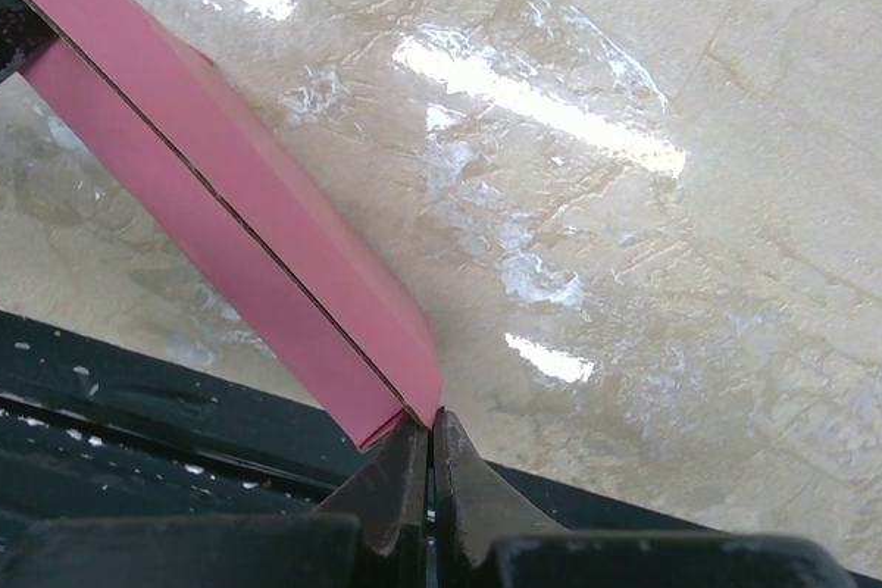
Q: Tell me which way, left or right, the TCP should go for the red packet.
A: left
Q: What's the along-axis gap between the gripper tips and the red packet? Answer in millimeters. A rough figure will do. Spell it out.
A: thirty-five millimetres
